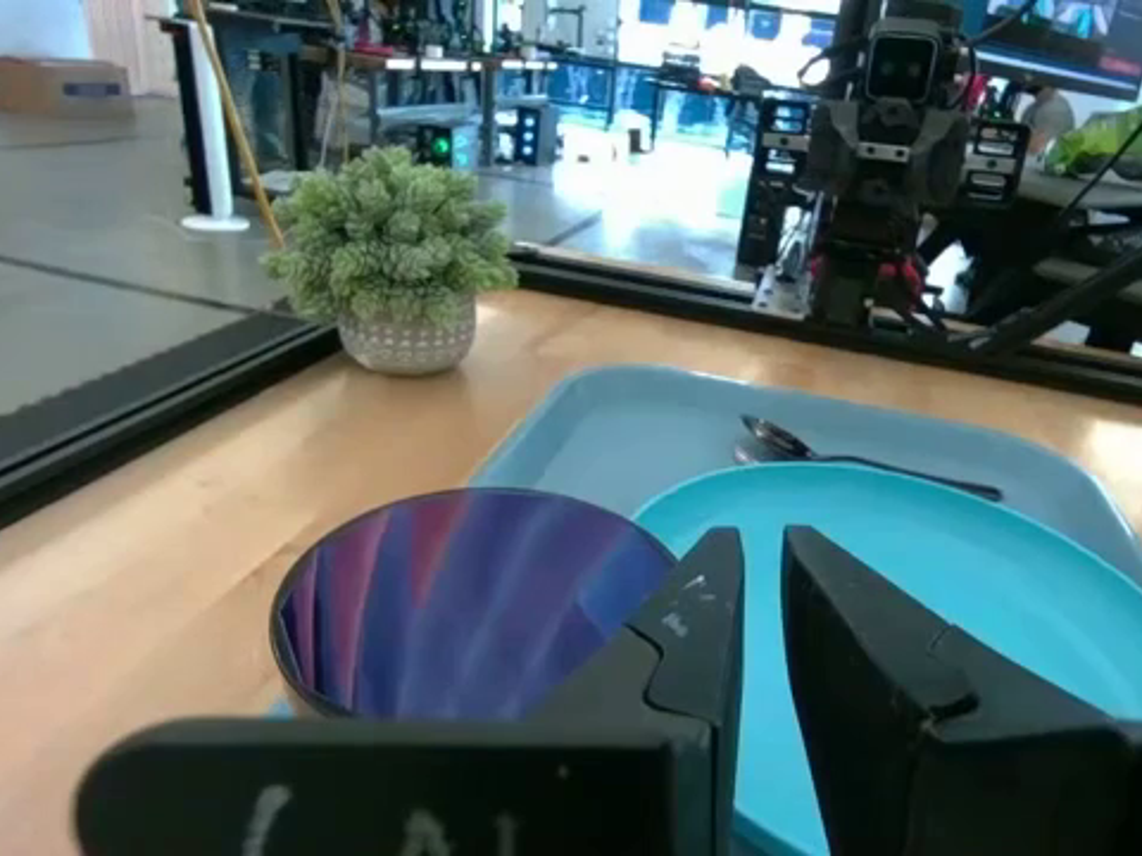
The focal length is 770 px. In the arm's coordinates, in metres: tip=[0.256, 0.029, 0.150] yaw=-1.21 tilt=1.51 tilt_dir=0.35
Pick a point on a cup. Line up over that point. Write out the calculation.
Cup: pixel (477, 598)
Where the gripper would land: below the image
Gap right in the image ≈ -0.056 m
Gap up in the image ≈ 0.072 m
Image right, in the arm's axes = (cos(yaw), sin(yaw)) = (cos(-1.21), sin(-1.21)) = (0.353, -0.936)
Image up, in the arm's axes = (-sin(yaw), cos(yaw)) = (0.936, 0.353)
Move = gap right * image right + gap up * image up = -0.056 * (0.353, -0.936) + 0.072 * (0.936, 0.353) = (0.048, 0.078) m
Goal = tip + move = (0.256, 0.029) + (0.048, 0.078) = (0.304, 0.107) m
Length of the move = sqrt(0.048^2 + 0.078^2) = 0.092 m
Lined up before moving (within 0.02 m)? 0.092 >= 0.02, so no
